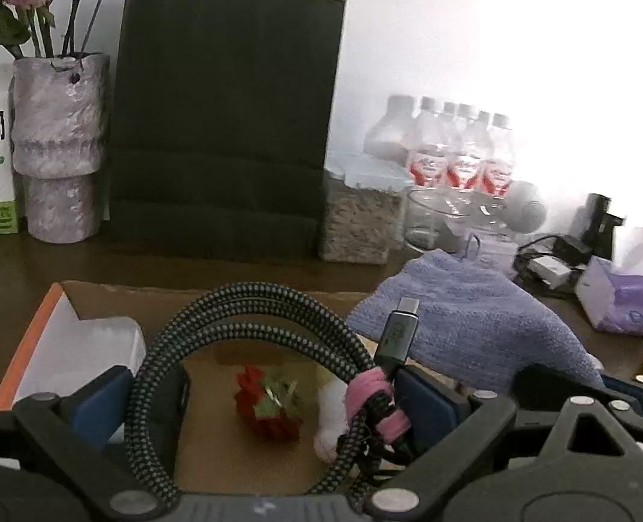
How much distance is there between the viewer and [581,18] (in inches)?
23.09

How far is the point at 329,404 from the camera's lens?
29.5cm

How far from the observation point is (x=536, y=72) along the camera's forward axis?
2.042 feet

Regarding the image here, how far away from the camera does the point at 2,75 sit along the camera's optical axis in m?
0.431

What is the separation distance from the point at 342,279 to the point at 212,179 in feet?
0.653

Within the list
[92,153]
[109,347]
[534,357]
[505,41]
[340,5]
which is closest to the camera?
[534,357]

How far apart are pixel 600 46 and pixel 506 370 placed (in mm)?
751

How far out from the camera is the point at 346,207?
0.556m

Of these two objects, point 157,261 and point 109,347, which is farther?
point 157,261

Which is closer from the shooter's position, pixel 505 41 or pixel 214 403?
pixel 214 403

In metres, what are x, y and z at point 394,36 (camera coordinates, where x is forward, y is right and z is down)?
(0.571, 0.110, -0.314)

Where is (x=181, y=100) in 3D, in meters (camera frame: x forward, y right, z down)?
(0.466, -0.154, -0.182)

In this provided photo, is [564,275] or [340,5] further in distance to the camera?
[564,275]

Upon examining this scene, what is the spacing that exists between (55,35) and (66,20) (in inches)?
0.97

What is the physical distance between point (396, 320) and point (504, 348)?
0.045 metres

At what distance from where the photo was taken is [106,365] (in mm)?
249

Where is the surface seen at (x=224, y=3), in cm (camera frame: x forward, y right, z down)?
(43.2, -10.0, -28.7)

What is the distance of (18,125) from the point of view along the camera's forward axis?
16.99 inches

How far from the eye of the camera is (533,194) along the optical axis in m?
0.658

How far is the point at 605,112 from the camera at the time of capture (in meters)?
0.671

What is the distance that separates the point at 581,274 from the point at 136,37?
0.740m

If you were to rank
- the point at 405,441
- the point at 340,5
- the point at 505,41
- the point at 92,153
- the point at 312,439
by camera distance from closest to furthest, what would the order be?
the point at 405,441 < the point at 312,439 < the point at 340,5 < the point at 92,153 < the point at 505,41

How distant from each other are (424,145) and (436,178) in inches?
1.94
